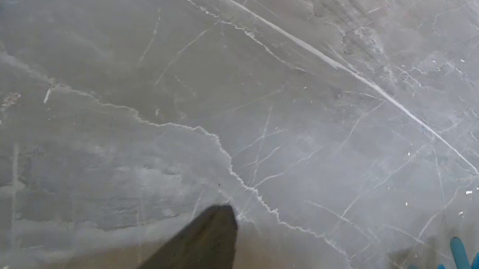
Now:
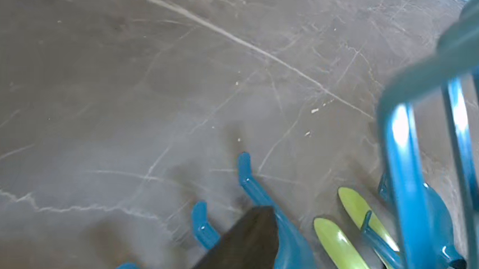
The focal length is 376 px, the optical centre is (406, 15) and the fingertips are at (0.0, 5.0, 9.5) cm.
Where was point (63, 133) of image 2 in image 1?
[298, 169]
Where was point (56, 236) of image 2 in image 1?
[286, 245]
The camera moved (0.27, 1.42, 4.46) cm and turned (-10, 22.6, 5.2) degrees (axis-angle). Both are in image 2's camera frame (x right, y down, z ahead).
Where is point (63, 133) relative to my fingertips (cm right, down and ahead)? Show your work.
Same point in image 1: (298, 169)
Lens distortion: small
Without the rotation = (298, 169) rotated by (10, -22.6, -5.2) degrees = (135, 137)
Parallax in x = 135 - 63 = 72 px
Pixels from centre = 135 - 406 = -271 px
Depth = (focal length * move right - pixels from centre * move ahead) / parallax = (376 * 0.27 - (-271) * 4.46) / 72 = (101.52 - (-1208.66)) / 72 = 1310.18 / 72 = 18.2 cm
Right of the camera: about -16.7 cm
Down from the camera: about 5.4 cm
Offset = (right, down, depth) - fingertips = (-16.7, 5.4, 18.2) - (0.0, 5.0, 9.5) = (-16.7, 0.4, 8.7) cm
Between the fingers? no
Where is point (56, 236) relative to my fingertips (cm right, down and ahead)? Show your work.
Same point in image 1: (286, 245)
Lens distortion: small
Without the rotation = (286, 245) rotated by (10, -22.6, -5.2) degrees = (135, 218)
Parallax in x = 135 - 56 = 79 px
Pixels from centre = 135 - 406 = -271 px
Depth = (focal length * move right - pixels from centre * move ahead) / parallax = (376 * 0.27 - (-271) * 4.46) / 79 = (101.52 - (-1208.66)) / 79 = 1310.18 / 79 = 16.6 cm
Right of the camera: about -15.5 cm
Down from the camera: about 9.2 cm
Offset = (right, down, depth) - fingertips = (-15.5, 9.2, 16.6) - (0.0, 5.0, 9.5) = (-15.5, 4.2, 7.1) cm
Between the fingers? no
